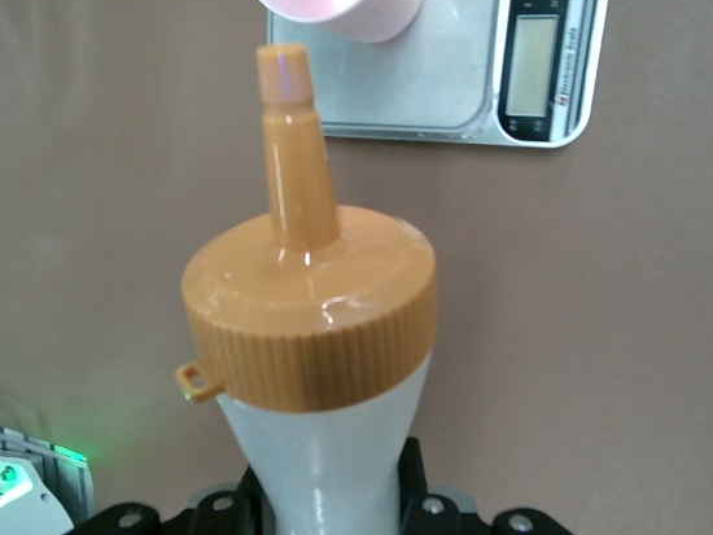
the sauce bottle at [315, 398] z distance from camera ... 3.5 inches
depth at the spot at [149, 236] ... 17.5 inches
the spot at [230, 511] depth (from camera) ... 4.5 inches
